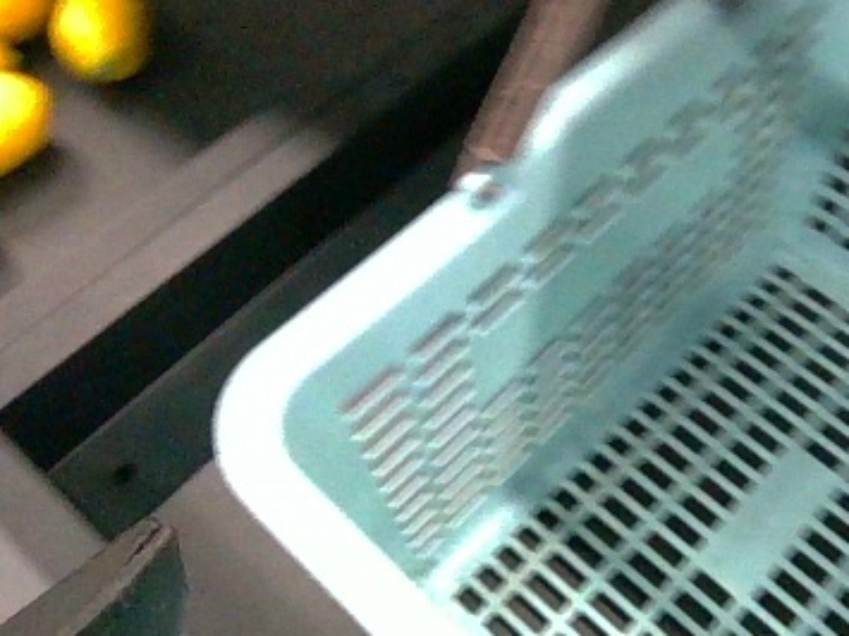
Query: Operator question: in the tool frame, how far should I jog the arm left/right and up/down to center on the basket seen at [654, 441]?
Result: 76 millimetres to the right, 198 millimetres down.
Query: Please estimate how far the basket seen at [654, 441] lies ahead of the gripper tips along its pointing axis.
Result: Around 297 millimetres.
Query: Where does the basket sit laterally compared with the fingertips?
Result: 76 millimetres to the right.
